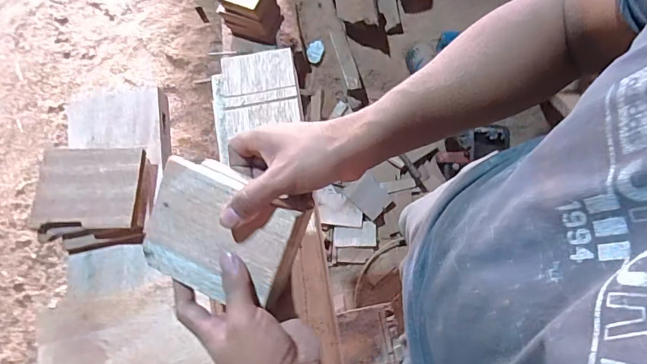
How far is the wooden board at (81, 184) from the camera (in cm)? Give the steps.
Edges: (35, 188), (138, 188)
Physical size: about 13.6 cm
Size in pixels = 138 - 35 = 103 px
Focal length: about 430 px
Distance = focal length * physical size / size in pixels = 430 * 13.6 / 103 = 56.8 cm
